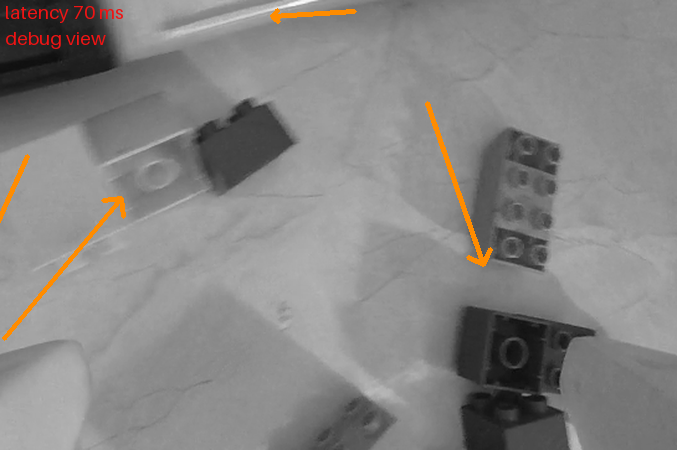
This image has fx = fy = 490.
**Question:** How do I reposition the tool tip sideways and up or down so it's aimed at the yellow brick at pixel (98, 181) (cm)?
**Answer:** 7.3 left, 0.3 up

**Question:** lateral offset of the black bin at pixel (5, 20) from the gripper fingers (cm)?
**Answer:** 9.5 left

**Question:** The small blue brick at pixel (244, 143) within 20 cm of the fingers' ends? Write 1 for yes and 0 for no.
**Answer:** 1

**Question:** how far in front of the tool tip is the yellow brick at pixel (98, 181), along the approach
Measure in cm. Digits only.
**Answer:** 7.4

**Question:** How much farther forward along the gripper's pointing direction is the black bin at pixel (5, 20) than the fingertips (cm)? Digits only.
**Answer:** 8.4

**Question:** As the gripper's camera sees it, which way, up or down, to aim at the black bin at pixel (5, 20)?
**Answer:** up

